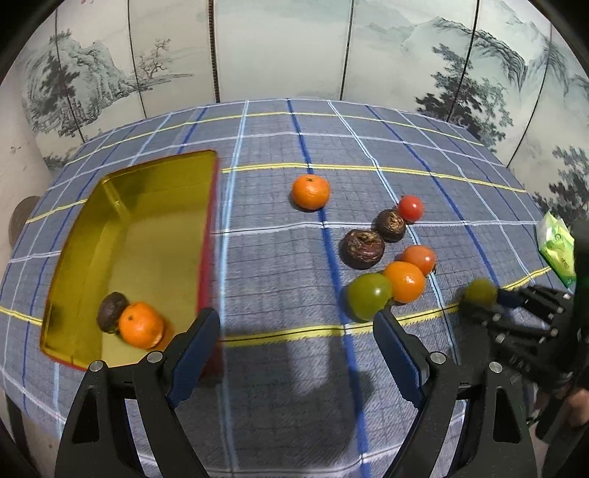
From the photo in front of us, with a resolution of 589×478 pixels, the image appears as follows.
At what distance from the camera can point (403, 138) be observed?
39.1cm

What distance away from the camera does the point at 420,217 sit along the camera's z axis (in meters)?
0.233

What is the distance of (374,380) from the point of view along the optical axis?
0.146m

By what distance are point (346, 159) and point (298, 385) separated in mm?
302

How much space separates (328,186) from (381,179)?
10.8 cm

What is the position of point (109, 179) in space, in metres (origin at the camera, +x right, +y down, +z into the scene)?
(-0.247, -0.091, 0.214)

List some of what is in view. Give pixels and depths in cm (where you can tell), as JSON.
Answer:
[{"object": "red-orange tomato", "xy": [420, 258], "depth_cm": 18.3}, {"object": "gold tin", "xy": [92, 228]}, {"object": "painted folding screen", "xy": [295, 48]}, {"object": "red tomato", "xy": [411, 208], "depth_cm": 22.8}, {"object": "orange tomato", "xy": [404, 281], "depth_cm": 16.7}, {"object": "green tomato", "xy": [368, 296], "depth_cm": 15.6}]

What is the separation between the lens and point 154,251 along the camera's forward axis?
20.5 centimetres

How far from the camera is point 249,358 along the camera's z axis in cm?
15.4

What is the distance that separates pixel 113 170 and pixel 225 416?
17.13 inches

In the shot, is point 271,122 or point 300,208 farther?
point 271,122

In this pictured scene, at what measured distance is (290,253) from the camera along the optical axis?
8.29 inches

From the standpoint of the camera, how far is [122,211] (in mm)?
238

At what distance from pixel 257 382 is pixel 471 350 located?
19.9cm

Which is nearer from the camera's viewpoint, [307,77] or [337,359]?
[337,359]

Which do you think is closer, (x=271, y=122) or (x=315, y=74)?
(x=271, y=122)

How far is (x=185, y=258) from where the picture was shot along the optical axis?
0.203 meters

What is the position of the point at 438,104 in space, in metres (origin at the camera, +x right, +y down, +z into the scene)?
(0.614, -0.618, 0.678)
